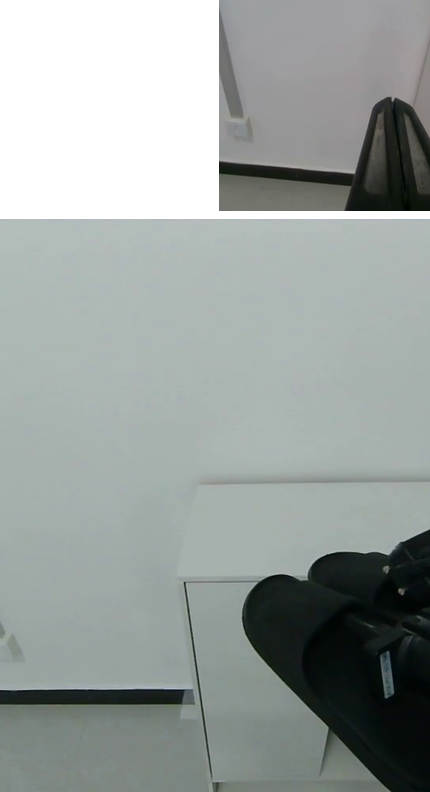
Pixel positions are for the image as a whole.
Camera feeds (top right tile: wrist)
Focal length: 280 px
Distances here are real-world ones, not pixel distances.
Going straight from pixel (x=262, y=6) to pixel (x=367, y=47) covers 9.9 inches.
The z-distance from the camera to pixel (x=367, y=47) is 26.9 inches.
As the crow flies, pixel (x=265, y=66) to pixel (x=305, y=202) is 18.9 inches.
